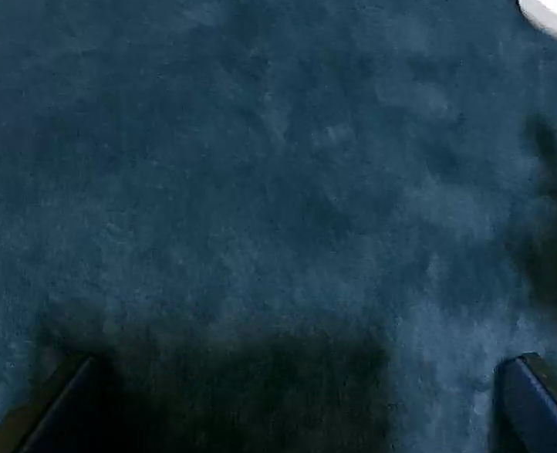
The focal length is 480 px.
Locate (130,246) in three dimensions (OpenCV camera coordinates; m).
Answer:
(-0.037, 0.005, 0.115)

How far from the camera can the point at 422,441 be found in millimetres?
99

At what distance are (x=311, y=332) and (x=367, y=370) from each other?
0.016 meters

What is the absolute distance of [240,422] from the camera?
0.327 feet

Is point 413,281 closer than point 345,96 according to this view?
Yes

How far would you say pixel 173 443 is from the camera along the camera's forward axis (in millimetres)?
97

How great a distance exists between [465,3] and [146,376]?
17.1 cm

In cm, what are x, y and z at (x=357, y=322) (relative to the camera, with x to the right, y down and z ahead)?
(1.9, 2.3, 11.0)

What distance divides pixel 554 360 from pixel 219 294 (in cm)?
8.8

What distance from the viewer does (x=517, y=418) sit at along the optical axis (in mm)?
94

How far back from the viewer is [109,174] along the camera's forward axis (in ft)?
0.403

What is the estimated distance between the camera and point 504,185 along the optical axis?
0.127 metres

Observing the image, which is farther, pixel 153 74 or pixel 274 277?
pixel 153 74

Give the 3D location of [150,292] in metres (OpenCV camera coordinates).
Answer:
(-0.031, 0.016, 0.111)

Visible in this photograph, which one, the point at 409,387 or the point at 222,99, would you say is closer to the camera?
the point at 409,387

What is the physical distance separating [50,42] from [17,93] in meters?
0.024

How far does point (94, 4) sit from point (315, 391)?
15.0 centimetres

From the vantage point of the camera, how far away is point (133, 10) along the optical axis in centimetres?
15.1

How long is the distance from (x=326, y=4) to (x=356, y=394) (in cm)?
12.9

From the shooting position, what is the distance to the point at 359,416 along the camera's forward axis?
10.1cm

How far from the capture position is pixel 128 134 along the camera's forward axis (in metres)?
0.128
